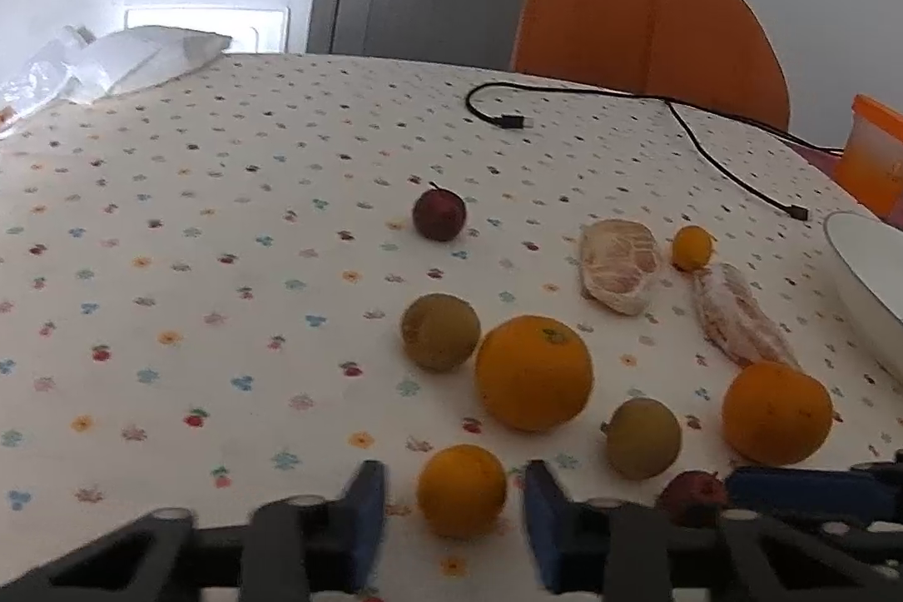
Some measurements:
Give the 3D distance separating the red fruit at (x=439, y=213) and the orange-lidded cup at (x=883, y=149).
About 0.509 m, straight-line.

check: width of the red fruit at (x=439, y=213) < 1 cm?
no

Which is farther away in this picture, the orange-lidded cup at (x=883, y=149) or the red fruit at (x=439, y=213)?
the orange-lidded cup

